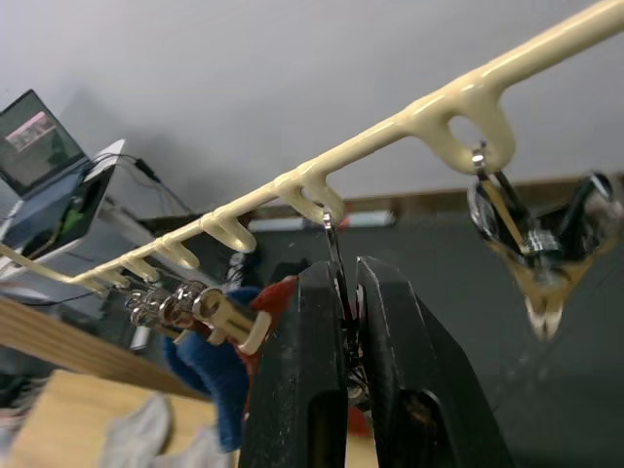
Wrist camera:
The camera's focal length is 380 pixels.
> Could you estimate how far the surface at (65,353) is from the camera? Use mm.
496 mm
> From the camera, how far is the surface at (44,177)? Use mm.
1207 mm
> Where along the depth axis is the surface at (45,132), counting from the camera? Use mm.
1140 mm
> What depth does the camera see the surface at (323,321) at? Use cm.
7.1 cm
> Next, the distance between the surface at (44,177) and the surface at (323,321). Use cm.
143.6 cm
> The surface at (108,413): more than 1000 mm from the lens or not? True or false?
False
